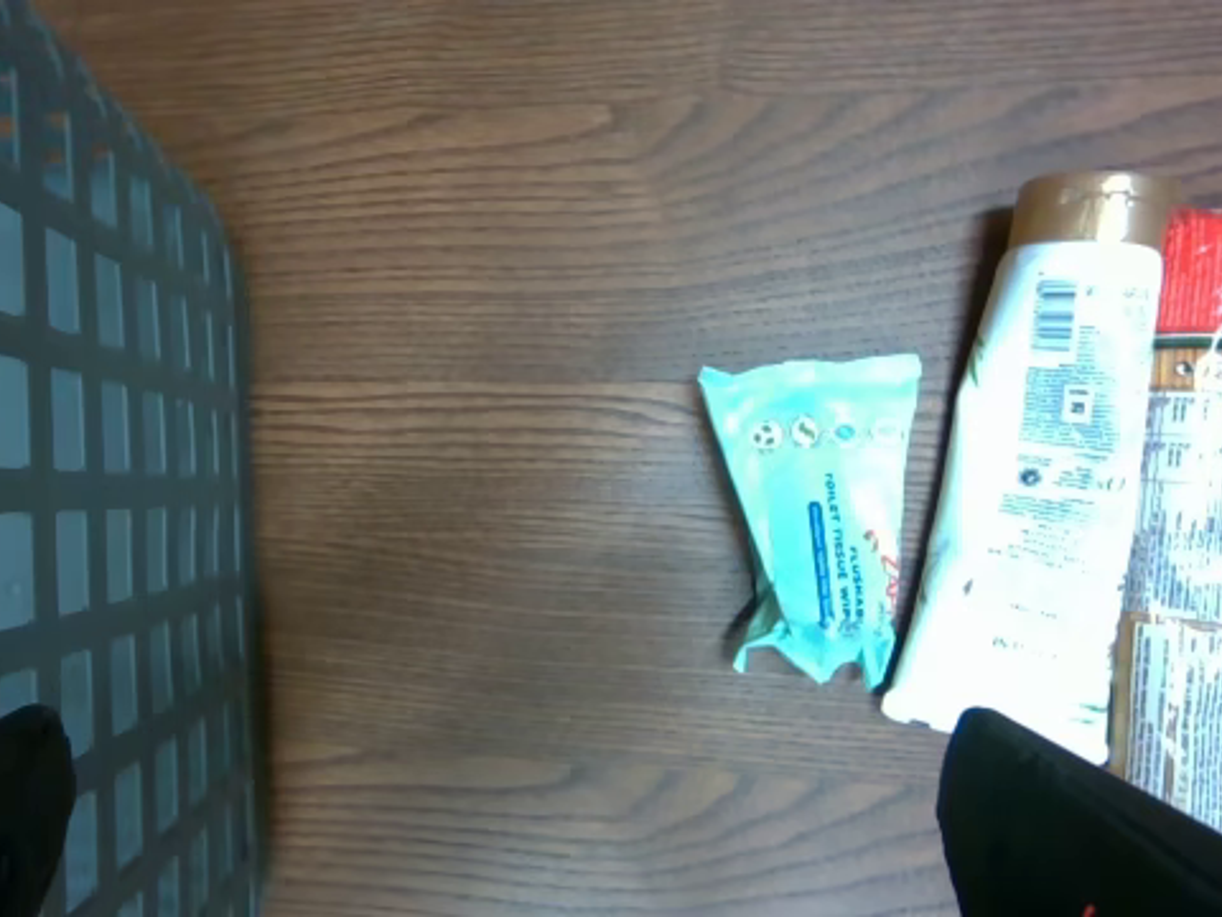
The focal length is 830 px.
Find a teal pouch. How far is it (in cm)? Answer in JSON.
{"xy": [808, 419], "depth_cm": 31.5}
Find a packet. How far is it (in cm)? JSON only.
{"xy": [1210, 689], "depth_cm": 28.7}
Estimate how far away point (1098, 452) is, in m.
0.29
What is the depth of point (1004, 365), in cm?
30.7
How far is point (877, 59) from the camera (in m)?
0.34
